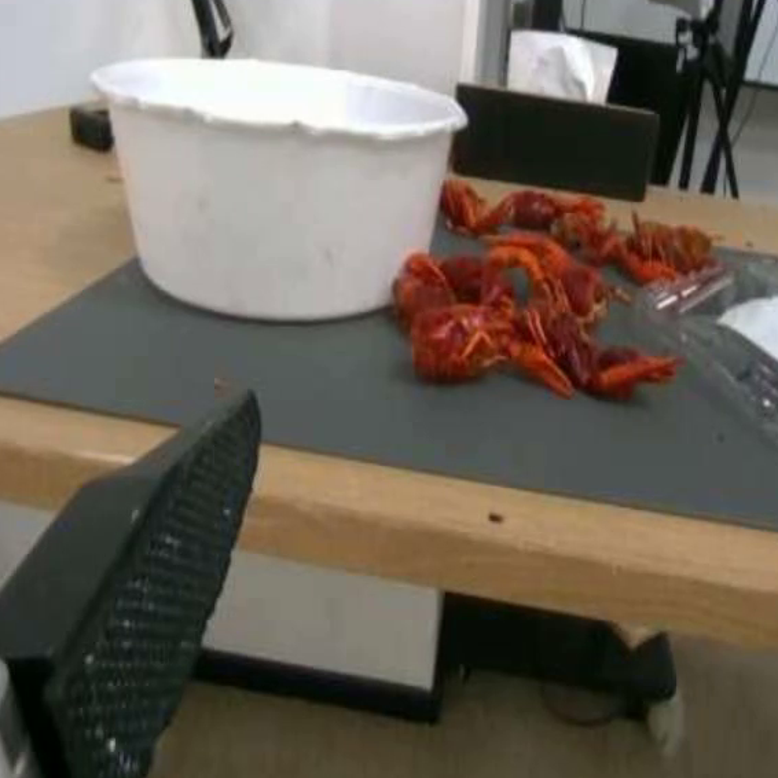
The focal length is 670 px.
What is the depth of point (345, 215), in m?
0.37
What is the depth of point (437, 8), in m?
0.80
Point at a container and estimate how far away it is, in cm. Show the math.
Pixel: (283, 183)
Endpoints: (122, 173), (435, 210)
Size in pixels = √((435 − 122)² + (210 − 173)²) = 315 px
Actual size ≈ 18.0 cm
Depth = focal length × actual size / size in pixels = 670 × 18.0 / 315 = 38.3 cm
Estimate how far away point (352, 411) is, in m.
0.32
